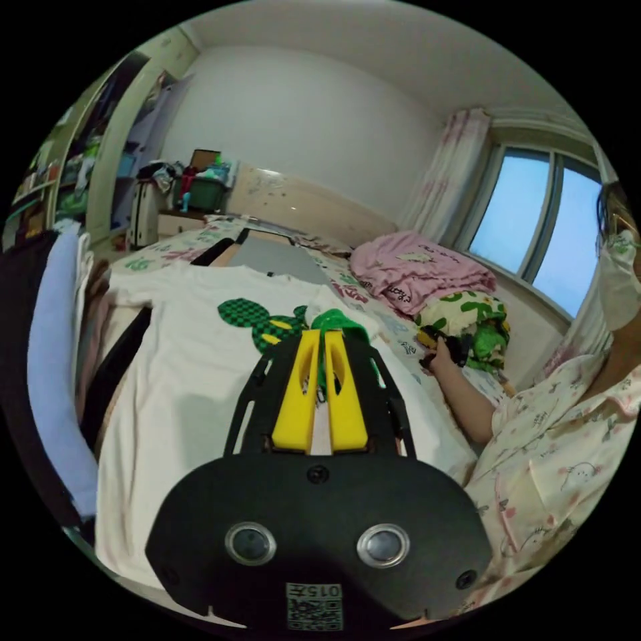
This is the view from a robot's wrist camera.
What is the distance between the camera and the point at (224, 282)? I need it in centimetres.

The point at (224, 282) has a depth from the camera of 59 cm.

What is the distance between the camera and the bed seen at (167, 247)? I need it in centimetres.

The bed seen at (167, 247) has a depth from the camera of 74 cm.

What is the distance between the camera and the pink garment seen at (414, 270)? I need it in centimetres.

The pink garment seen at (414, 270) has a depth from the camera of 112 cm.

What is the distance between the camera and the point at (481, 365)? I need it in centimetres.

The point at (481, 365) has a depth from the camera of 94 cm.

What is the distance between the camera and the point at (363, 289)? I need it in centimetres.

The point at (363, 289) has a depth from the camera of 123 cm.

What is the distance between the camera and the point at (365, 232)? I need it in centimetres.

The point at (365, 232) has a depth from the camera of 254 cm.

